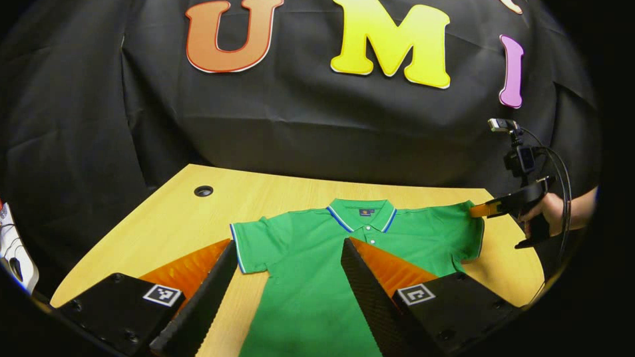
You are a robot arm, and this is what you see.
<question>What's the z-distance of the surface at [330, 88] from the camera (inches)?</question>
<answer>20.0 inches</answer>
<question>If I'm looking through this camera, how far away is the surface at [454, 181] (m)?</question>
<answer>0.628 meters</answer>
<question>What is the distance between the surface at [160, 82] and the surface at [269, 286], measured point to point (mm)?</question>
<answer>679 millimeters</answer>
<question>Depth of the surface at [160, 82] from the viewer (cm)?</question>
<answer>45.2 centimeters</answer>
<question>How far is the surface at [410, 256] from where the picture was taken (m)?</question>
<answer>0.358 meters</answer>
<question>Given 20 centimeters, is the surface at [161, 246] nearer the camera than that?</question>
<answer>no</answer>
